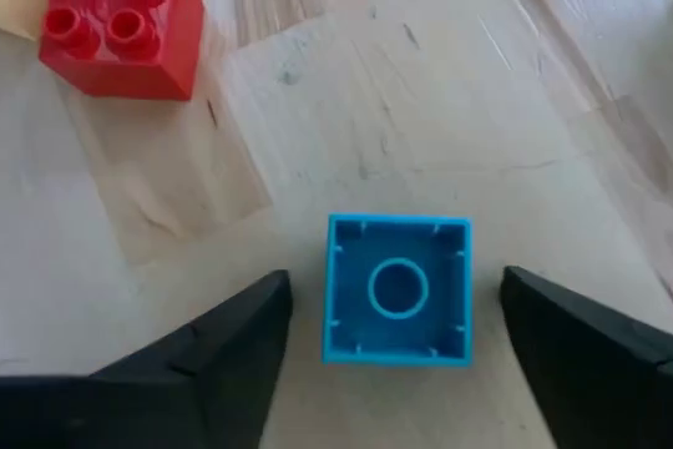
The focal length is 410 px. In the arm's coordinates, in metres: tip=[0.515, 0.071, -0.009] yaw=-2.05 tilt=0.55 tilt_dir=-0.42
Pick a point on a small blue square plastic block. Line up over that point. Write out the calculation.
Small blue square plastic block: at (398, 289)
Where the gripper would land: (405, 292)
Gap right in the image ≈ -0.002 m
Gap up in the image ≈ 0.000 m
Image right, in the arm's axes = (cos(yaw), sin(yaw)) = (cos(-2.05), sin(-2.05)) = (-0.461, -0.887)
Image up, in the arm's axes = (-sin(yaw), cos(yaw)) = (0.887, -0.461)
Move = gap right * image right + gap up * image up = -0.002 * (-0.461, -0.887) + 0.000 * (0.887, -0.461) = (0.001, 0.002) m
Goal = tip + move = (0.515, 0.071) + (0.001, 0.002) = (0.516, 0.073) m
Distance to move = sqrt(0.001^2 + 0.002^2) = 0.002 m
Lined up to begin with (within 0.02 m)? 0.002 < 0.02, so yes
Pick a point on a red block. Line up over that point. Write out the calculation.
Red block: at (121, 46)
Where the gripper would land: (405, 292)
Gap right in the image ≈ -0.069 m
Gap up in the image ≈ 0.059 m
Image right, in the arm's axes = (cos(yaw), sin(yaw)) = (cos(-2.05), sin(-2.05)) = (-0.461, -0.887)
Image up, in the arm's axes = (-sin(yaw), cos(yaw)) = (0.887, -0.461)
Move = gap right * image right + gap up * image up = -0.069 * (-0.461, -0.887) + 0.059 * (0.887, -0.461) = (0.084, 0.034) m
Goal = tip + move = (0.515, 0.071) + (0.084, 0.034) = (0.599, 0.105) m
Distance to move = sqrt(0.084^2 + 0.034^2) = 0.091 m
Lined up to begin with (within 0.02 m)? 0.091 >= 0.02, so no
